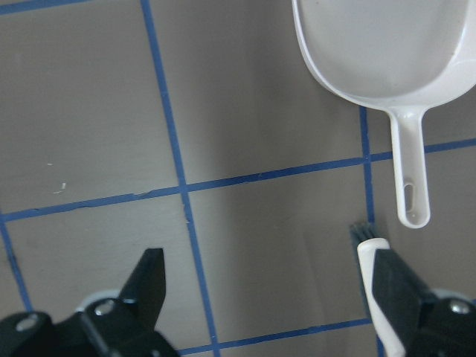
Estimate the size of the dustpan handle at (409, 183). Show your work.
True span ≈ 13.7 cm
Endpoints: (406, 108), (412, 227)
Span in pixels = √((412 - 406)² + (227 - 108)²) = 119 px
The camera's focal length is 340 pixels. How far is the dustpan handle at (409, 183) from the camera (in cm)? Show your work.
Depth = focal length · true span / span in pixels = 340 · 13.7 / 119 = 39.1 cm
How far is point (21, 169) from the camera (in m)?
0.405
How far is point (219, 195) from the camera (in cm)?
42.8
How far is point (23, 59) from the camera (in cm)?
38.7
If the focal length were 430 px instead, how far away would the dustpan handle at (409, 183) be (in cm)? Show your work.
Depth = focal length · true span / span in pixels = 430 · 13.7 / 119 = 49.5 cm
